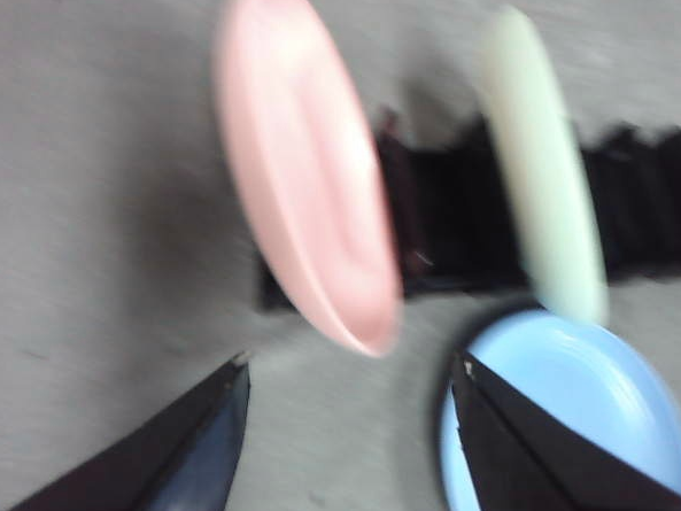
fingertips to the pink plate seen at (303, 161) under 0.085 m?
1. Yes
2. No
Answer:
2. No
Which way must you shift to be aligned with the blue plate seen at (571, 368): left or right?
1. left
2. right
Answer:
2. right
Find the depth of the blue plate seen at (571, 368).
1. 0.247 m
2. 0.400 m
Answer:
2. 0.400 m
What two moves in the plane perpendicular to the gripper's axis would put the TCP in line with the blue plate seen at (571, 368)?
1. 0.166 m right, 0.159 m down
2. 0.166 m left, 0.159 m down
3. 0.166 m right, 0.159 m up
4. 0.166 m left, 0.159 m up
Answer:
1. 0.166 m right, 0.159 m down
